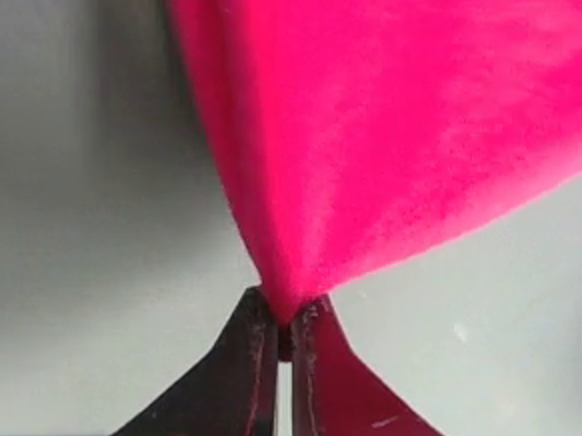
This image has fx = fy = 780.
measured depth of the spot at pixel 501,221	0.231 metres
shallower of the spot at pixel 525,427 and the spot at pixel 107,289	The spot at pixel 107,289
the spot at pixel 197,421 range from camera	0.085 metres
